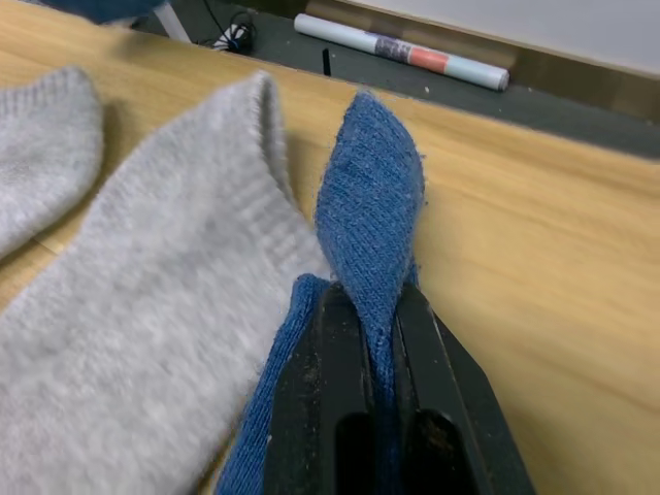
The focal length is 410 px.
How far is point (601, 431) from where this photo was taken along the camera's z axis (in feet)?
0.36

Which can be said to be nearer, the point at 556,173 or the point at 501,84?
the point at 556,173

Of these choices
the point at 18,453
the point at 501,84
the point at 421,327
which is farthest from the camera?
the point at 501,84

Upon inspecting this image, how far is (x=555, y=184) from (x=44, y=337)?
0.609 ft

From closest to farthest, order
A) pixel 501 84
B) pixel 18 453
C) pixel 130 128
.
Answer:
pixel 18 453 < pixel 130 128 < pixel 501 84

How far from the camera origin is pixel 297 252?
12.2 cm

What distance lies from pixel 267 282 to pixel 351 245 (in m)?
0.05

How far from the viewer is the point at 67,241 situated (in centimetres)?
16.5

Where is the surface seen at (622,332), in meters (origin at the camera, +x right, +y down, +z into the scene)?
(0.089, 0.027, 0.121)

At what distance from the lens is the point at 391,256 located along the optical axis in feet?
0.26

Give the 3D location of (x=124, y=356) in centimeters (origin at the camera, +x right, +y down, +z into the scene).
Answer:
(-6.5, 3.6, 12.7)

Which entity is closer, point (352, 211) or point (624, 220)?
point (352, 211)

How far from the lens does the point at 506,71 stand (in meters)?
0.93

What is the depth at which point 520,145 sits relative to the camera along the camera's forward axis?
6.15 inches

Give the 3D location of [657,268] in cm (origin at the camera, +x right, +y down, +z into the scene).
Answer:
(10.5, 0.8, 12.8)

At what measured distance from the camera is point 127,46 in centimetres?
23.1

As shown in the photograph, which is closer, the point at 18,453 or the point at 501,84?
the point at 18,453

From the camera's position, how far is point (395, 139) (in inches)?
3.74

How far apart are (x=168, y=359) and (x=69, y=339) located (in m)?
0.04

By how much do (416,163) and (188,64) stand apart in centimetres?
17.3

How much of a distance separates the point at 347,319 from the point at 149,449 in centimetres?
7.9

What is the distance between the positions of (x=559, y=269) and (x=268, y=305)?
0.10 m

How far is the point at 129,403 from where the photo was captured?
0.12 m
